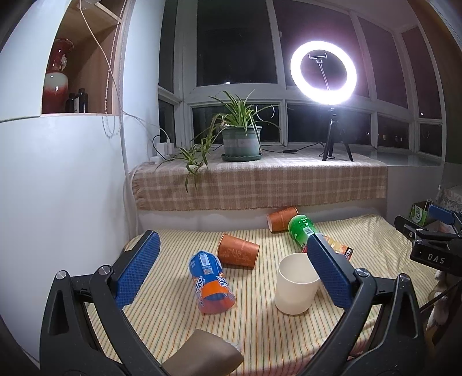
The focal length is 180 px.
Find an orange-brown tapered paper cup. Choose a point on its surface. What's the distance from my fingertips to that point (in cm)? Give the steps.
Where the fingertips would meet: pixel (231, 230), depth ≈ 13.1 cm
Orange-brown tapered paper cup: pixel (237, 254), depth ≈ 35.1 cm
Ahead = object depth - fingertip depth = 35.1 - 13.1 = 22.0 cm
Right of the fingertips ≈ 1.3 cm
Down from the fingertips ≈ 11.3 cm
Total distance = √(ahead² + right² + down²) = √(22.0² + 1.3² + 11.3²) = 24.8 cm
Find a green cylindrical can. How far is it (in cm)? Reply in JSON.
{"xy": [301, 231], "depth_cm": 40.6}
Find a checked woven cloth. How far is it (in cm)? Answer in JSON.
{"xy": [259, 184], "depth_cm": 51.3}
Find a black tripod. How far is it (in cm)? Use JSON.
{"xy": [323, 70], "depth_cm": 49.5}
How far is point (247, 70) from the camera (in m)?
1.08
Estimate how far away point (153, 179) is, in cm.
51.6
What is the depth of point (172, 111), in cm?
109.5
